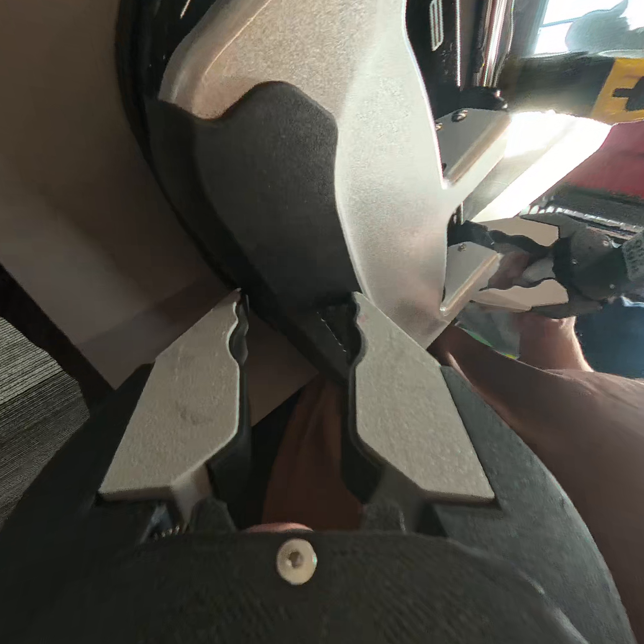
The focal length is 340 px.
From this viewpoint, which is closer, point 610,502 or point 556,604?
point 556,604

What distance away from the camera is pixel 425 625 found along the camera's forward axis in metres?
0.044

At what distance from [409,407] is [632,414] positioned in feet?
1.049

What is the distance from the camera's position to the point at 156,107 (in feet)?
0.258

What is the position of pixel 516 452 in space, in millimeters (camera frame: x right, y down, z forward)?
(40, 27, 73)

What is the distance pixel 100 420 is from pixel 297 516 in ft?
0.640

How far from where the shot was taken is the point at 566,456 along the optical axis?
0.894 ft

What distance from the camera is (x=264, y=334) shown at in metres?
0.227

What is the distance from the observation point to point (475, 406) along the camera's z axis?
0.272 ft

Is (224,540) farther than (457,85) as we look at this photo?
No

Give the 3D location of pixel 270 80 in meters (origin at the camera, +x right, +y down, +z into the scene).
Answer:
(-0.013, -0.059, 0.083)

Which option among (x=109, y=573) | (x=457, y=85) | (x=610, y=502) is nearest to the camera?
(x=109, y=573)

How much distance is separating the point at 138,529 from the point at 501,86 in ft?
1.321

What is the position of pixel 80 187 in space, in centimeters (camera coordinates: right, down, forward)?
(-9.0, -5.0, 11.9)

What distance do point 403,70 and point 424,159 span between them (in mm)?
34

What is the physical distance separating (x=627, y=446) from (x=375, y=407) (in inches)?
11.65

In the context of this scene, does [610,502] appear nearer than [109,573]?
No

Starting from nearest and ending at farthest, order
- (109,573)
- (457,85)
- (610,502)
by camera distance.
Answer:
1. (109,573)
2. (457,85)
3. (610,502)

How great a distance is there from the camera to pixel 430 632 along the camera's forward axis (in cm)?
4.4

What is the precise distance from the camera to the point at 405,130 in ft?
0.394

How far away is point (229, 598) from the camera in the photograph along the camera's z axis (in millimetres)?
45

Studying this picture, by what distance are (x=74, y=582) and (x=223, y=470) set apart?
28 mm

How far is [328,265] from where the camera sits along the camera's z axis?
0.122 m
